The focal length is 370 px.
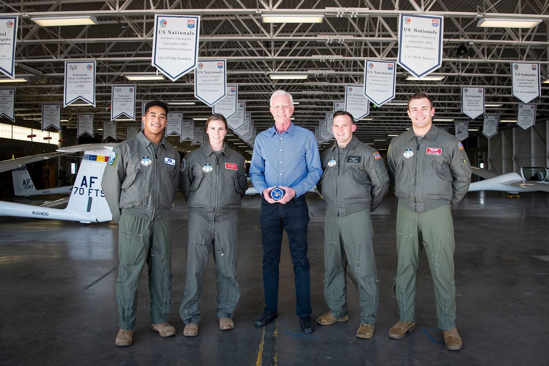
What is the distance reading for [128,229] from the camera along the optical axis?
2.76 m

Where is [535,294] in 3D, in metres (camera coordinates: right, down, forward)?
(2.69, 1.15, 3.87)

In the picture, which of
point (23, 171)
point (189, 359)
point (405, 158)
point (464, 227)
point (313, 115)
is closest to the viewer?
point (189, 359)

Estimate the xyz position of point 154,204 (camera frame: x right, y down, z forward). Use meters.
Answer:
(-0.90, 0.17, 2.83)

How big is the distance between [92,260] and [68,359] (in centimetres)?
327

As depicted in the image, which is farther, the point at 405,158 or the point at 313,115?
the point at 313,115

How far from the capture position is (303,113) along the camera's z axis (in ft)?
96.7

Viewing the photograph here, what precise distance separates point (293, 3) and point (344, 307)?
10.3 metres

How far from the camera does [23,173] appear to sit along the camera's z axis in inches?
689

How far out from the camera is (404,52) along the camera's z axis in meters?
7.88

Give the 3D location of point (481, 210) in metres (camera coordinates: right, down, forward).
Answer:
(6.92, 0.93, 12.50)

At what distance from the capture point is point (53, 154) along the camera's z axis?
8419 millimetres

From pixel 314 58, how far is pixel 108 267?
1088 cm

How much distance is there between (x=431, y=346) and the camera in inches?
106

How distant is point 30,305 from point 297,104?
22262 millimetres

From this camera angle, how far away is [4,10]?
38.2 ft

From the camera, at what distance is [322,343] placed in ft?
9.00

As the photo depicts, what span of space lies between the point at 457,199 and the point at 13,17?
32.0 feet

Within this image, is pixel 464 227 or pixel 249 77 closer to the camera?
pixel 464 227

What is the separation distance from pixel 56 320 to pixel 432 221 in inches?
127

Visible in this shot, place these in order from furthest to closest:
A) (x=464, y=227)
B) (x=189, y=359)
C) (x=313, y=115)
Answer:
1. (x=313, y=115)
2. (x=464, y=227)
3. (x=189, y=359)

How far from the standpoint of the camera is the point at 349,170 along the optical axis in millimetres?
2980

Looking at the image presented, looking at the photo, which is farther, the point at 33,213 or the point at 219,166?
the point at 33,213
